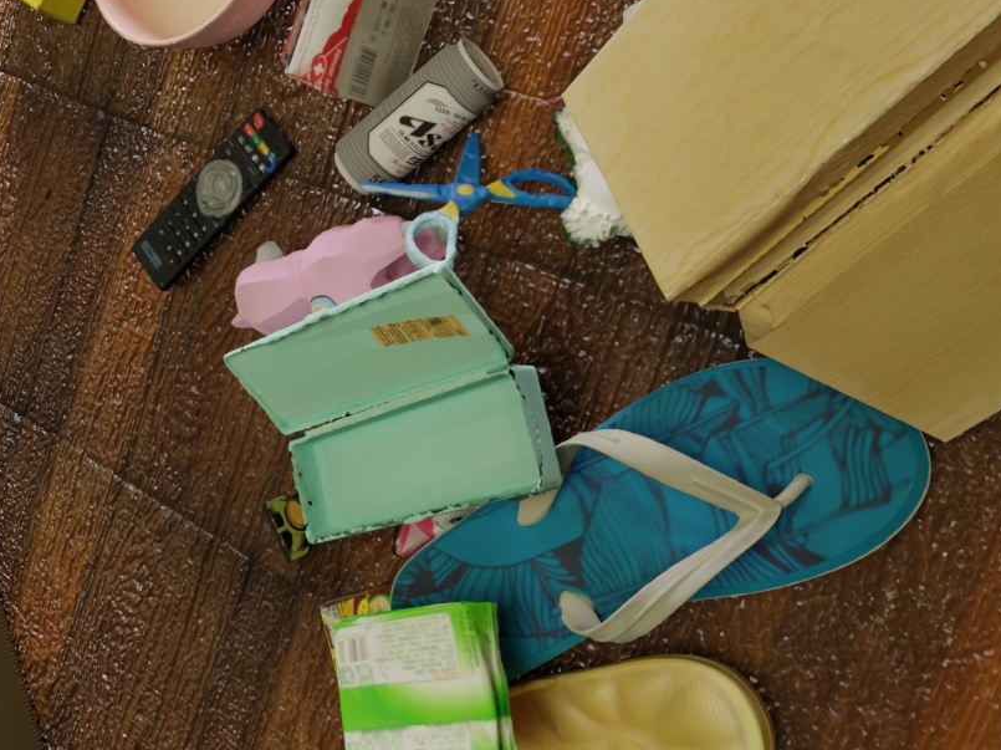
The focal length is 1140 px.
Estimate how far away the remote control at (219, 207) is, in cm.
79.4
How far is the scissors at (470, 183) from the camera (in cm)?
64.8
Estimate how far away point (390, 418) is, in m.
0.609
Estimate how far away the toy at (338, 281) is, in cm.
70.1
